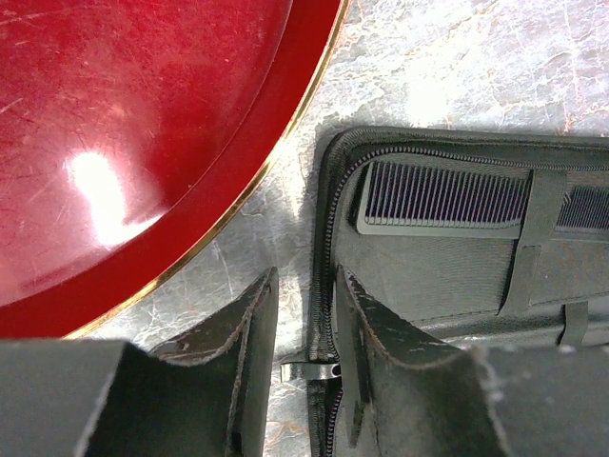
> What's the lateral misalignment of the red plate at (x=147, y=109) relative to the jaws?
Left by 0.050 meters.
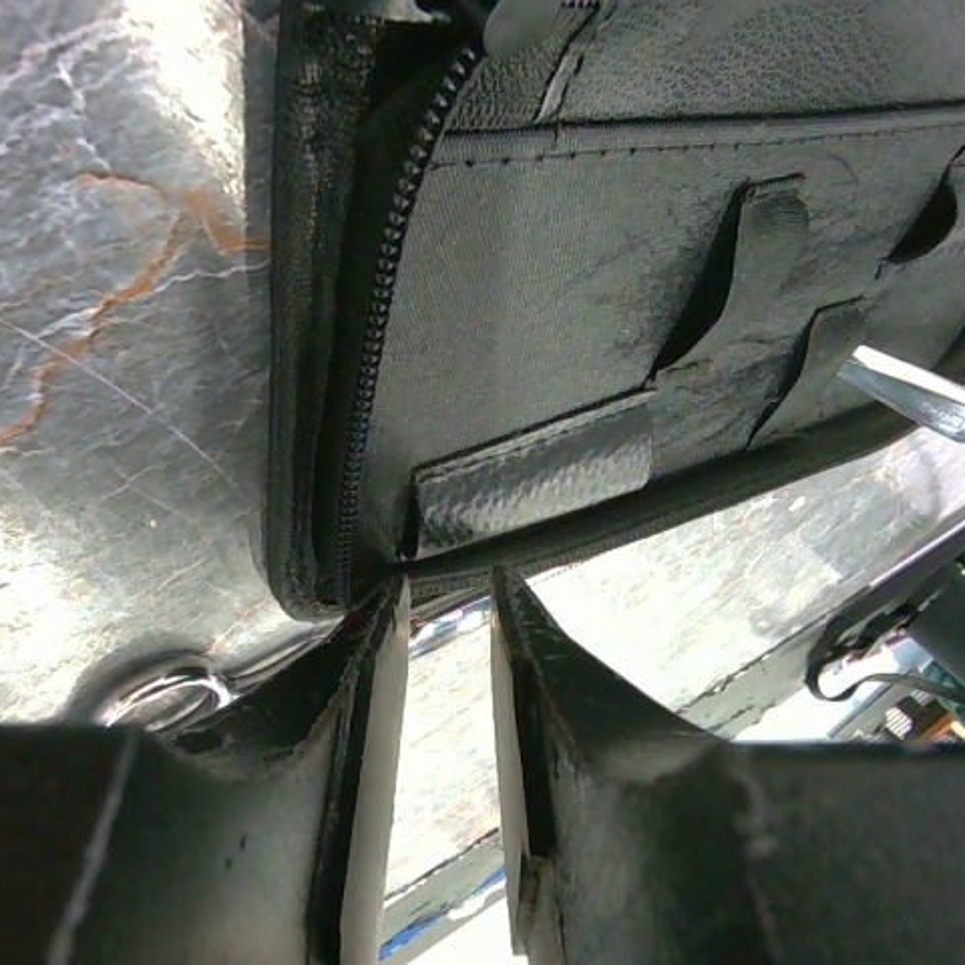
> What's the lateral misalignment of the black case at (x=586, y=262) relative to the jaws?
Right by 0.022 meters.
